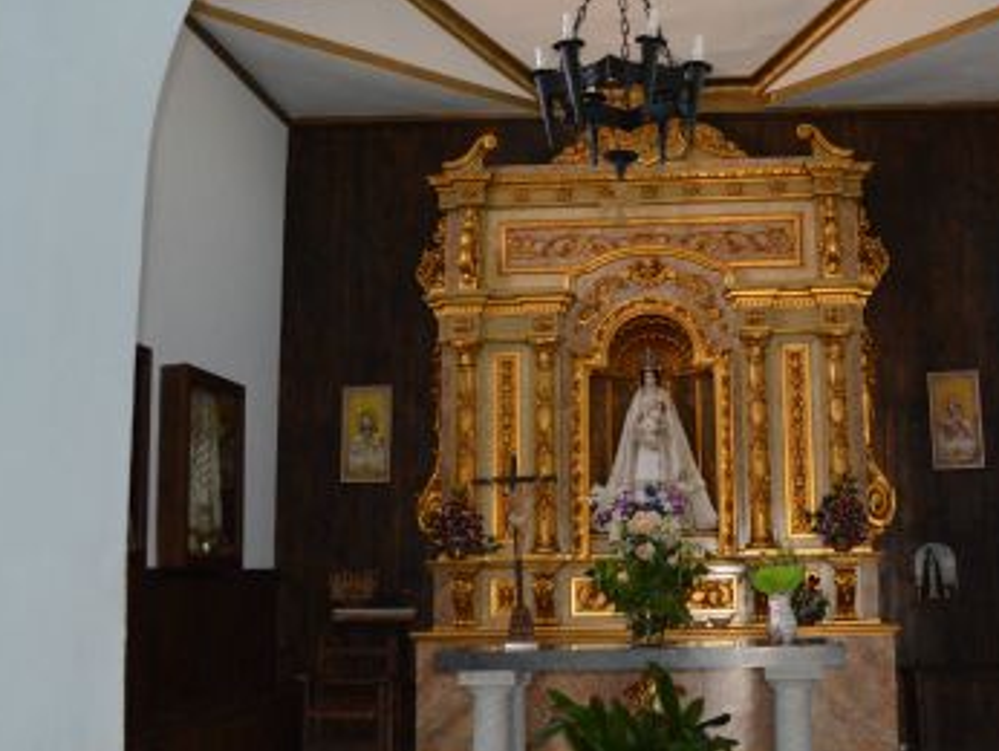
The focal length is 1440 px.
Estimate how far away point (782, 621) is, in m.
7.086
